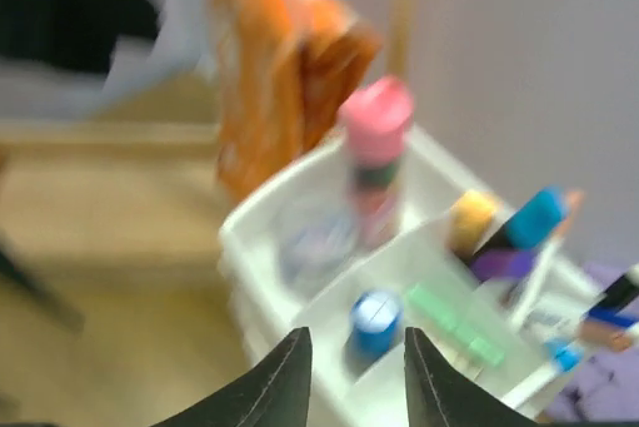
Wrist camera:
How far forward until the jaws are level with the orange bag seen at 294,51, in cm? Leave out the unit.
27.2

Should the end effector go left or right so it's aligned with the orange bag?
left

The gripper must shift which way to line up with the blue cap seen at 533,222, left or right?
right

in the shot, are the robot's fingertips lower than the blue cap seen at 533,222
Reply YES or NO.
YES

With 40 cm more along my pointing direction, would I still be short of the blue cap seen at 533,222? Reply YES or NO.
NO

